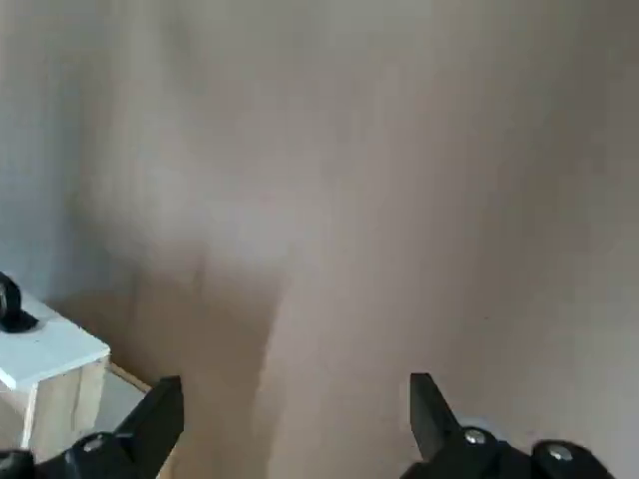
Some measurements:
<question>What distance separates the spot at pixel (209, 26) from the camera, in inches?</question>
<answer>Around 16.1in</answer>
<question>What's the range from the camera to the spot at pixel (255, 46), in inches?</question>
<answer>Around 15.2in</answer>
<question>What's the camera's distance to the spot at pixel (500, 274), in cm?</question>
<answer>Around 31.3cm</answer>
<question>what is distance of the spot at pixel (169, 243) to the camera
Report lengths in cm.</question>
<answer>Around 46.4cm</answer>
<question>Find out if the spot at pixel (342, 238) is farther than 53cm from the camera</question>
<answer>No</answer>
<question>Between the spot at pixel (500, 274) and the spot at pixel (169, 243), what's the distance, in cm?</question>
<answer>Around 36.2cm</answer>
